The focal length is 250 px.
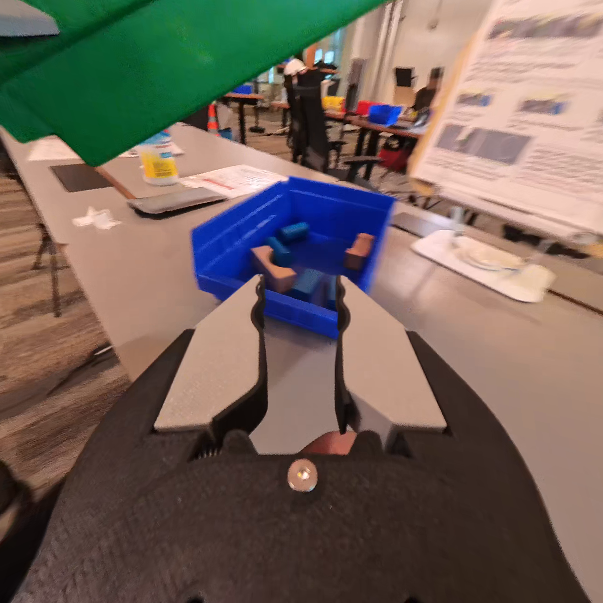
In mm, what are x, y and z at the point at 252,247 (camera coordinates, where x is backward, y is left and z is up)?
(-422, 81, 91)

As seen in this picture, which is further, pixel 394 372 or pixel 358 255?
pixel 358 255

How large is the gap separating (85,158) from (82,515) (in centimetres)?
20.8

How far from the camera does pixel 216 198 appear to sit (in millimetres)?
621

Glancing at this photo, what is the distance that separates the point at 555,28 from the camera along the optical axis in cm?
31.4

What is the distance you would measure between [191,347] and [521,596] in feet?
0.289

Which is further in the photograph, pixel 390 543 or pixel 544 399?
pixel 544 399

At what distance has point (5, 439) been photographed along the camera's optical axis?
2.850 ft

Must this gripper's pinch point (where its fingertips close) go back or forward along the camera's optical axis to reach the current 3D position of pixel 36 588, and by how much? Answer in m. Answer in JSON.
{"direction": "back", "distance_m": 0.113}

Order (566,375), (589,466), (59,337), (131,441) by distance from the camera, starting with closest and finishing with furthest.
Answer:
(131,441) < (589,466) < (566,375) < (59,337)

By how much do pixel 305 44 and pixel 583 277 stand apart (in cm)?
64.9

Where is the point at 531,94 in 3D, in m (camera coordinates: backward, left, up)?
(-0.338, -0.307, 0.276)

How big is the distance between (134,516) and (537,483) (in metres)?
0.315

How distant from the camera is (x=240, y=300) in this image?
0.358 feet

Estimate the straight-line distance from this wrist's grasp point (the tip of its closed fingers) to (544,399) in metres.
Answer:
0.326

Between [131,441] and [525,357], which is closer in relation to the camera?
[131,441]

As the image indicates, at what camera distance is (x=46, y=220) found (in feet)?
1.618

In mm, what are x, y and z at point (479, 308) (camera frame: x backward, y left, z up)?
(-396, -279, -12)

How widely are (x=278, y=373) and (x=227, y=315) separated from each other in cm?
19.4

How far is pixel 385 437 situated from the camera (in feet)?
0.210

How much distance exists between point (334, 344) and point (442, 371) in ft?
0.791

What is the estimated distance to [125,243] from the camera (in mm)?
454

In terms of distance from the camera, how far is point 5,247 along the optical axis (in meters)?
1.694

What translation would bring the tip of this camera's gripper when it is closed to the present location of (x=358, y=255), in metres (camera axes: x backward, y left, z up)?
(-0.270, -0.096, 0.062)

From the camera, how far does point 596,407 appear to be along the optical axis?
280 mm

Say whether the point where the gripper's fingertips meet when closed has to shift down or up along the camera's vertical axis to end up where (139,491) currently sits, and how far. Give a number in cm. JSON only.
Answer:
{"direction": "down", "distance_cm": 5.2}

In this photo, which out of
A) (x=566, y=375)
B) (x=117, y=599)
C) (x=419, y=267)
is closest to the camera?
(x=117, y=599)
